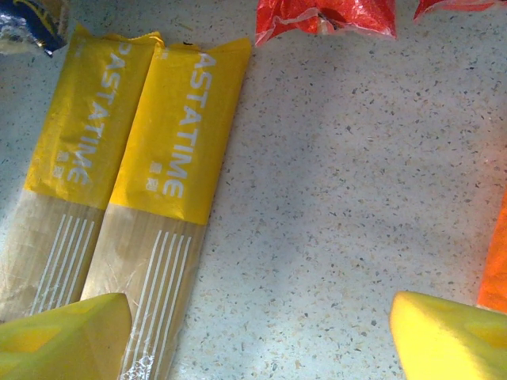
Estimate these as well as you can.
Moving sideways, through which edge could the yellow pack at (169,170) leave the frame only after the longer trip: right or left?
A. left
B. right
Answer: B
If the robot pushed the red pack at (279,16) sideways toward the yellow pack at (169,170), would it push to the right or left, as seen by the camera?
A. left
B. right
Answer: A
